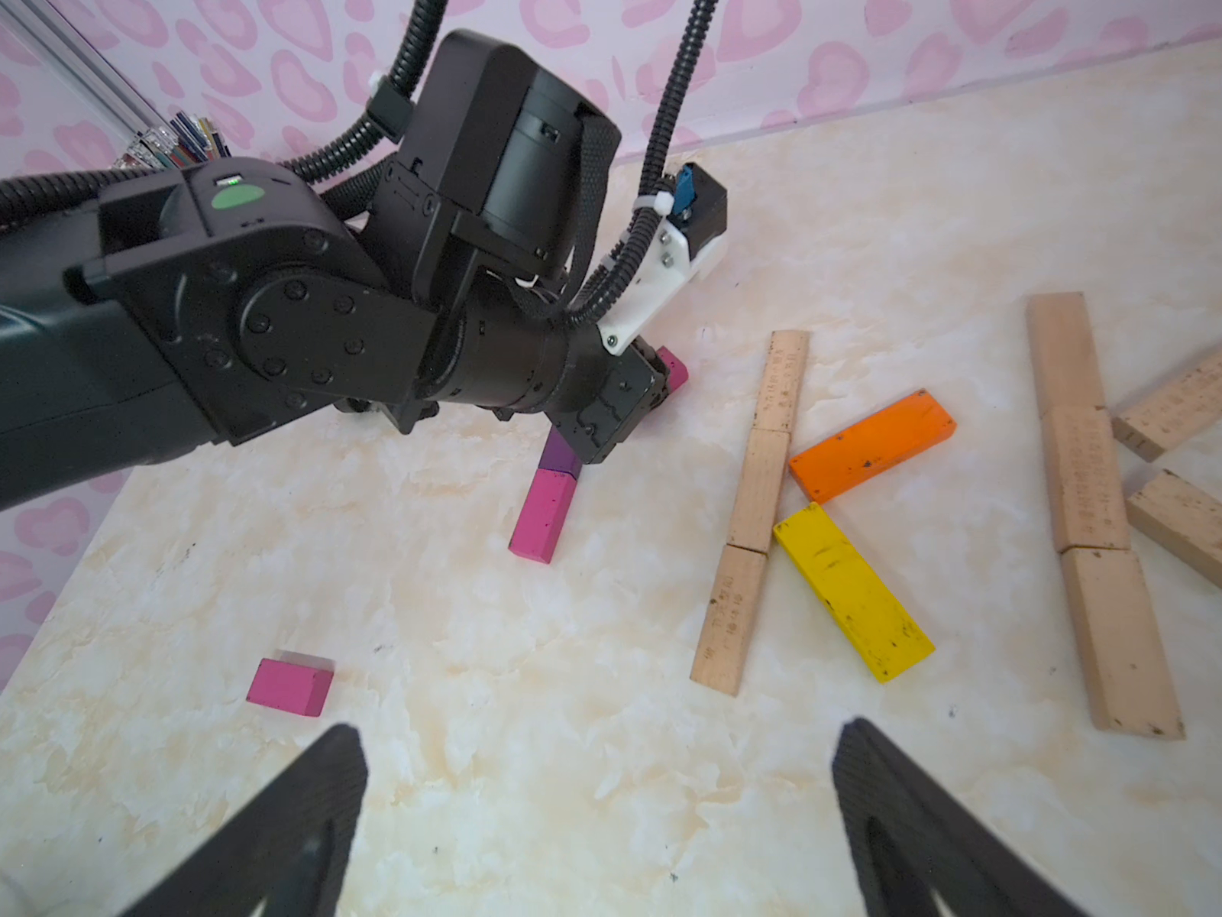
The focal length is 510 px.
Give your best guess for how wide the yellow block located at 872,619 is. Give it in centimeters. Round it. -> Around 3 cm.
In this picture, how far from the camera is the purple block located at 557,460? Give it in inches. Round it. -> Around 15 in.
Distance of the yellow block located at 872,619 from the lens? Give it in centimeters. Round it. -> Around 27 cm.
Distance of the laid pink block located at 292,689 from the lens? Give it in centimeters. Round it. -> Around 37 cm.
